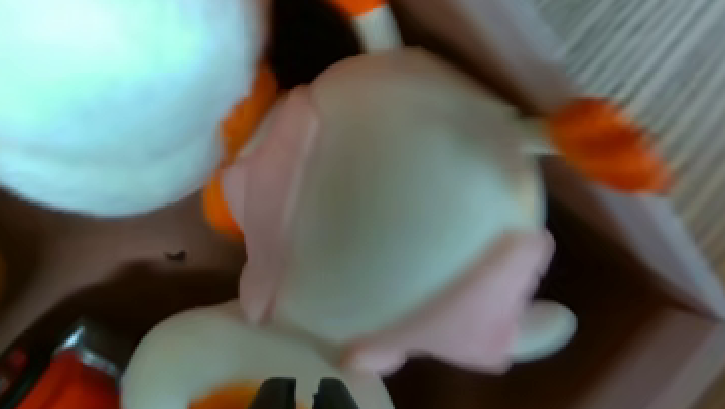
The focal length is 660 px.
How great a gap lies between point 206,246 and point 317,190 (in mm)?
76

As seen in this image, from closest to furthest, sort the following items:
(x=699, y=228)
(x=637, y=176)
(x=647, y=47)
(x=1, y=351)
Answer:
(x=637, y=176), (x=1, y=351), (x=647, y=47), (x=699, y=228)

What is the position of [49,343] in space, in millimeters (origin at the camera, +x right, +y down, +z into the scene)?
(-73, 32, 148)

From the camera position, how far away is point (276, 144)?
107 mm

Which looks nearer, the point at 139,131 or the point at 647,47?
the point at 139,131

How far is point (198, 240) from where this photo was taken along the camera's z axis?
169mm

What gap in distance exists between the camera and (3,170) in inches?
3.84

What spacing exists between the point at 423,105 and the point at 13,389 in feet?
0.356

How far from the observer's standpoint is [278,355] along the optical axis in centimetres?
10.9

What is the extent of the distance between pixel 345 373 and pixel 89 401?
0.063 meters

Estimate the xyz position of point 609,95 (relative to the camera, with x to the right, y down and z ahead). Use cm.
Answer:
(7.6, -3.4, 20.9)

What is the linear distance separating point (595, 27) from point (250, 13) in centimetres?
13.7

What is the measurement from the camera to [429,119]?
0.334 feet

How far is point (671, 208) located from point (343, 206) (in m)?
0.165

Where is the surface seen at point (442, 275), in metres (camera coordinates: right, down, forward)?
(0.012, 0.011, 0.104)

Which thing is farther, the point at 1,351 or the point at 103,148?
the point at 1,351

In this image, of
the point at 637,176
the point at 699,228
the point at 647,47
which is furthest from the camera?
the point at 699,228

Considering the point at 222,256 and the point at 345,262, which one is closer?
the point at 345,262

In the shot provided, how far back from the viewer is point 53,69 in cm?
8.9

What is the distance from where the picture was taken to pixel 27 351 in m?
0.149

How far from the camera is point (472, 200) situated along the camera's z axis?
0.332ft

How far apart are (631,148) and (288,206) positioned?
51 millimetres

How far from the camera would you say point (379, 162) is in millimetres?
102
